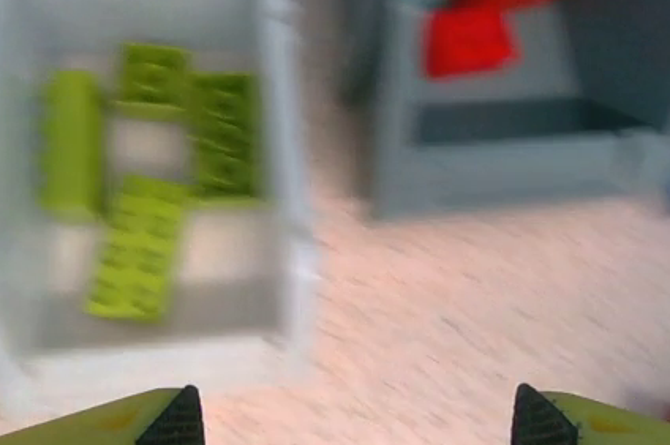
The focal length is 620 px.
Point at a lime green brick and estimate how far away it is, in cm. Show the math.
Pixel: (71, 153)
Edge pixels: (71, 70), (71, 220)
Span in pixels = 220 − 70 = 150 px
Physical span ≈ 6.6 cm
Depth = focal length × physical span / span in pixels = 620 × 6.6 / 150 = 27.3 cm
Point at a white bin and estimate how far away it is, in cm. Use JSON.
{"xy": [57, 0], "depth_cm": 25.8}
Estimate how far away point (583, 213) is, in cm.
33.9
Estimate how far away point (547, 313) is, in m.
0.320
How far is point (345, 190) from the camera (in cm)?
31.6
